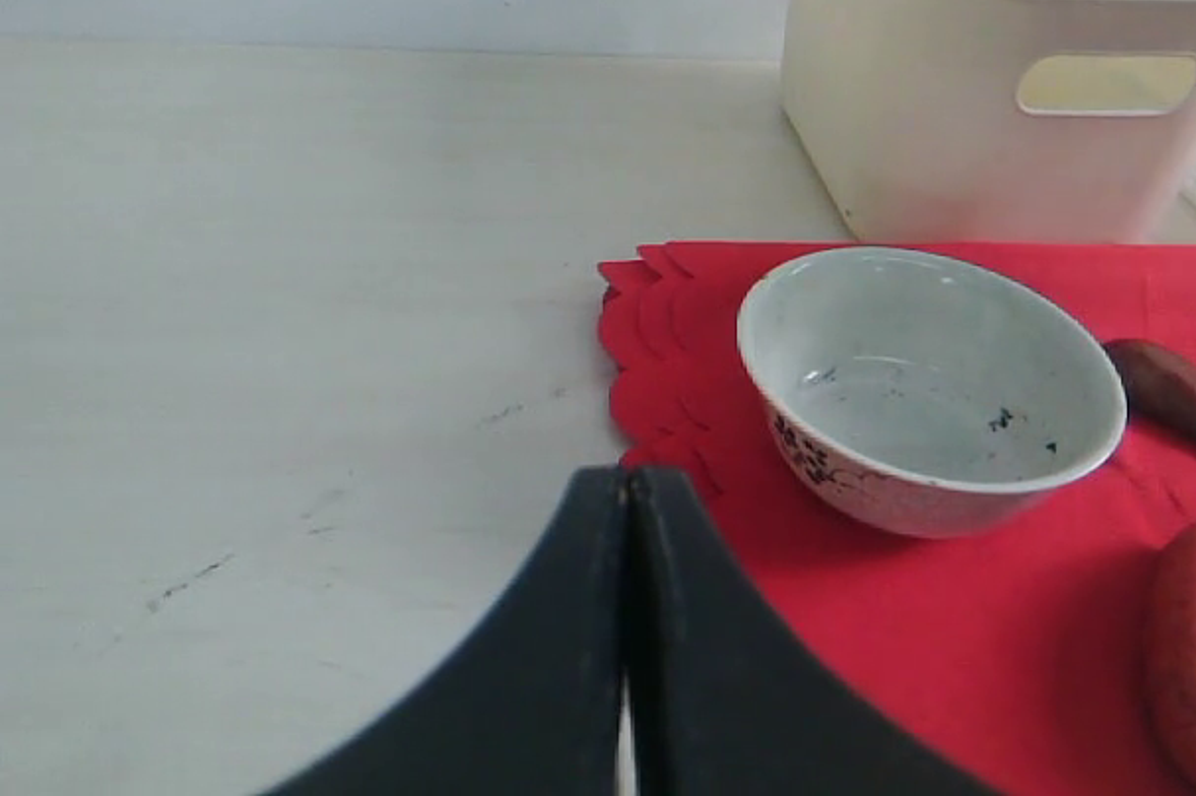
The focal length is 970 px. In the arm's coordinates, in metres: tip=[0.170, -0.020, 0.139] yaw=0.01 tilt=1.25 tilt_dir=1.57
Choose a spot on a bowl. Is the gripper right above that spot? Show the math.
Bowl: at (927, 385)
Where the gripper would land: below the image
Offset right in the image ≈ 0.121 m
Offset up in the image ≈ 0.191 m
Image right, in the arm's axes = (cos(yaw), sin(yaw)) = (cos(0.01), sin(0.01)) = (1.000, 0.010)
Image up, in the arm's axes = (-sin(yaw), cos(yaw)) = (-0.010, 1.000)
Move = offset right × image right + offset up × image up = 0.121 × (1.000, 0.010) + 0.191 × (-0.010, 1.000) = (0.119, 0.192) m
Target = tip + move = (0.170, -0.020) + (0.119, 0.192) = (0.289, 0.172) m
Length of the move = √(0.119² + 0.192²) = 0.226 m
Lined up (within 0.02 m)? 0.226 ≥ 0.02, so no
